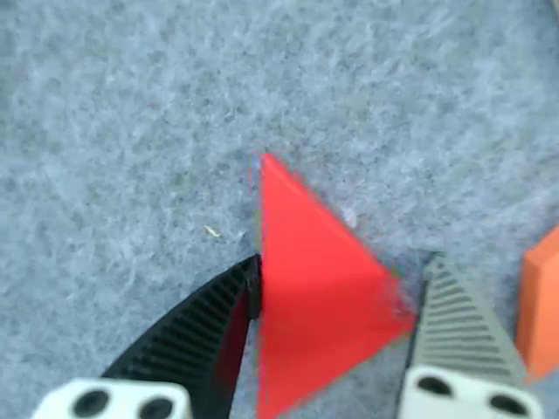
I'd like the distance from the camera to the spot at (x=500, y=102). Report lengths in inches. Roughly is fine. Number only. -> 5
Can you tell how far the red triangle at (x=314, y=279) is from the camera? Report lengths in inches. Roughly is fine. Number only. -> 5
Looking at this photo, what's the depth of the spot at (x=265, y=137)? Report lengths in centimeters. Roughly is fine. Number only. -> 13
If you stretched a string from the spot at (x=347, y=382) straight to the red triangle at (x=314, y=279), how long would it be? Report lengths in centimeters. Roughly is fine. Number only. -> 5
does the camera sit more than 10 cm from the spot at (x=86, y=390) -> No
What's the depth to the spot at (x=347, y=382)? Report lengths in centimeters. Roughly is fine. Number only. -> 15
